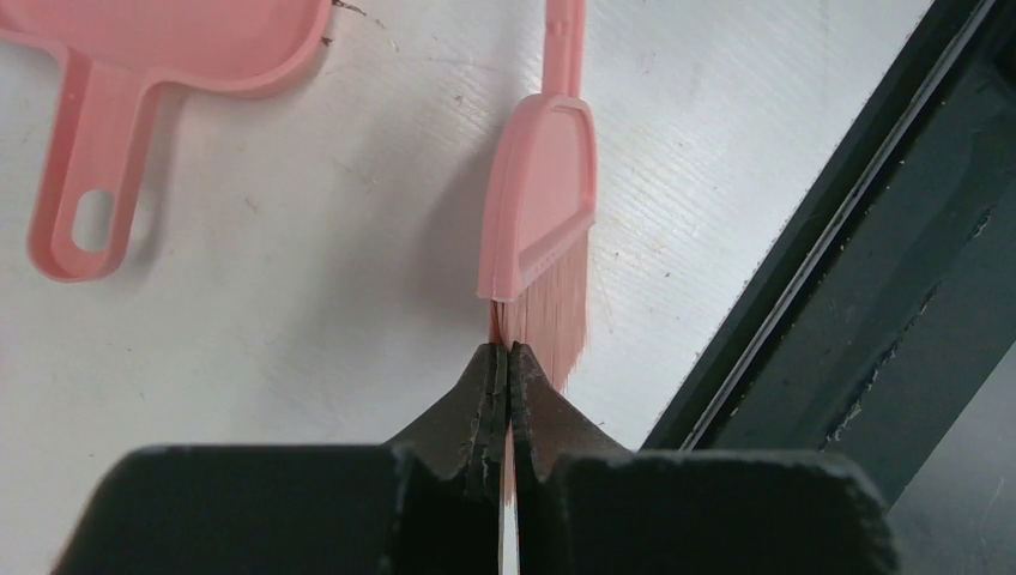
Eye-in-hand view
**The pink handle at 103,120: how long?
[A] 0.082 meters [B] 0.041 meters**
[A] 0.082 meters

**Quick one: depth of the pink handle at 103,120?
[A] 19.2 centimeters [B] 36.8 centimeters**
[A] 19.2 centimeters

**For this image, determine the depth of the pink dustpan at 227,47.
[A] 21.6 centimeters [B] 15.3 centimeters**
[A] 21.6 centimeters

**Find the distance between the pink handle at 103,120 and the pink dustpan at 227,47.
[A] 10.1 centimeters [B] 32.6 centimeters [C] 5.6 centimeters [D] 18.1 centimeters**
[C] 5.6 centimeters

